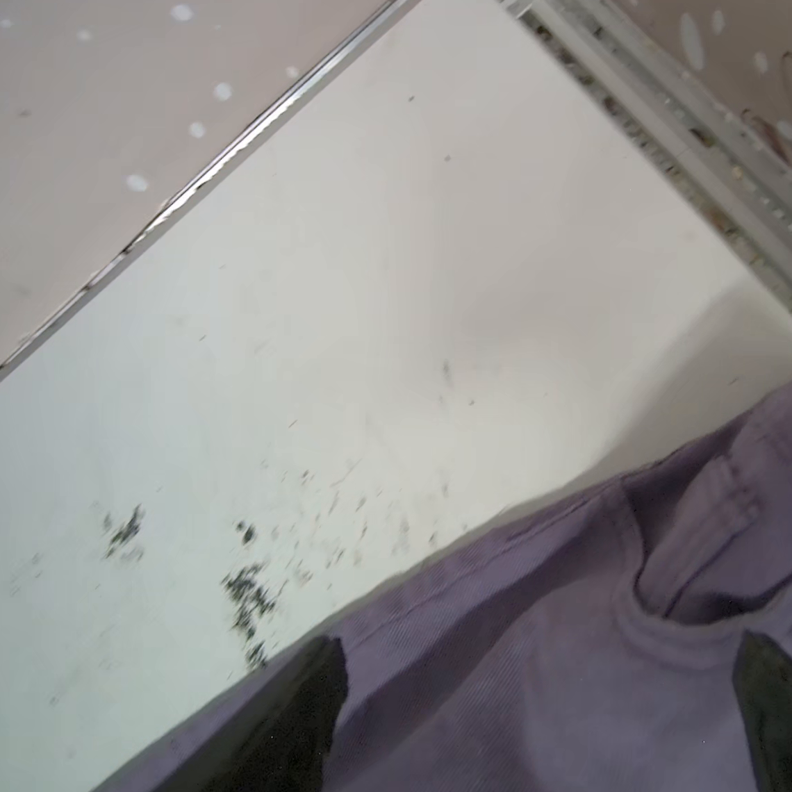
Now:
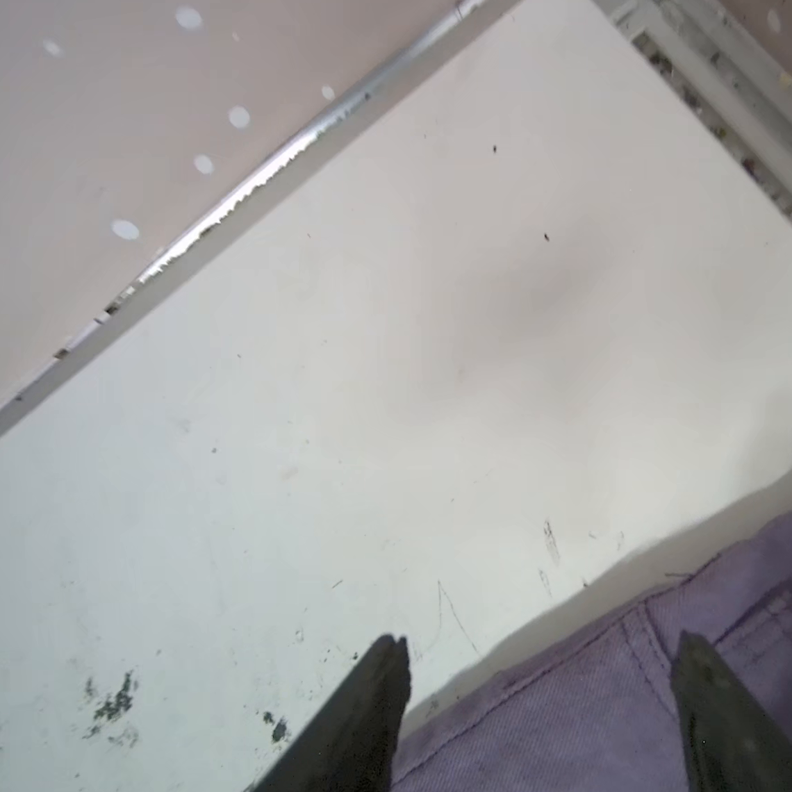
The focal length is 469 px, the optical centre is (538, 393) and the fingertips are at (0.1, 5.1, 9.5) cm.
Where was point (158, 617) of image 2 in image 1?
[159, 465]
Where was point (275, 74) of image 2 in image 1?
[249, 56]
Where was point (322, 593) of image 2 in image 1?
[282, 432]
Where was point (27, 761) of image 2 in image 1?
[60, 580]
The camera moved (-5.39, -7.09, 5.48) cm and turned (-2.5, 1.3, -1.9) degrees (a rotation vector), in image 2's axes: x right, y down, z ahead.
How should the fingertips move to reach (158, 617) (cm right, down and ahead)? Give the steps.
Match in image 1: (159, 465)
Lens distortion: small
With the camera's turn undone = (159, 465) rotated by (2.5, -1.3, 1.9) degrees = (141, 432)
Disparity in y = 432 - 617 = -185 px
Pixels from centre = 432 - 393 = 39 px
Depth = (focal length × move down - pixels from centre × move ahead) / disparity = (469 × (-7.09) - 39 × 5.48) / (-185) = (-3325.21 - 213.72) / (-185) = -3538.93 / (-185) = 19.1 cm
Right of the camera ≈ -15.6 cm
Down from the camera ≈ 8.6 cm
Offset = (right, down, depth) - fingertips = (-15.6, 8.6, 19.1) - (0.1, 5.1, 9.5) = (-15.7, 3.5, 9.6) cm
Would the fingertips close on that exact spot? no
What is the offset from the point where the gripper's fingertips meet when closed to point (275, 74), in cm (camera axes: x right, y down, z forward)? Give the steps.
Match in image 1: (249, 56)
Lens distortion: small, but non-square pixels can throw off triangulation
Depth ≈ 22.0 cm
Right of the camera ≈ -12.4 cm
Down from the camera ≈ -14.0 cm
Offset = (right, down, depth) - fingertips = (-12.4, -14.0, 22.0) - (0.1, 5.1, 9.5) = (-12.5, -19.1, 12.5) cm
Would the fingertips close on that exact spot? no
